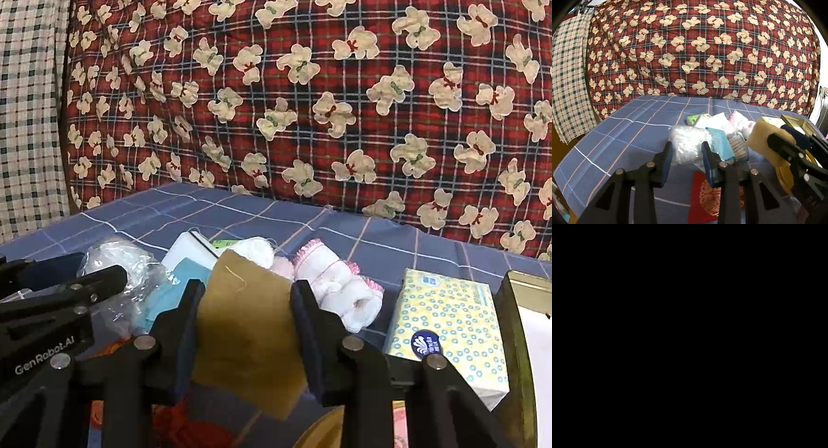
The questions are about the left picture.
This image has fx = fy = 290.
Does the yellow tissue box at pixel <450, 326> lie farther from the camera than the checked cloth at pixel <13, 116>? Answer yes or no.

No

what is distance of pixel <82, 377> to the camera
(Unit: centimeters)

The depth is 5.9 cm.

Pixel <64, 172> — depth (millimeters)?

Looks like 753 mm.

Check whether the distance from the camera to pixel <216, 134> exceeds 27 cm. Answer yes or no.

Yes

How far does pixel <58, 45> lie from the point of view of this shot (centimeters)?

About 59.8 cm.

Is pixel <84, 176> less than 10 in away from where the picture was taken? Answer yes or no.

No

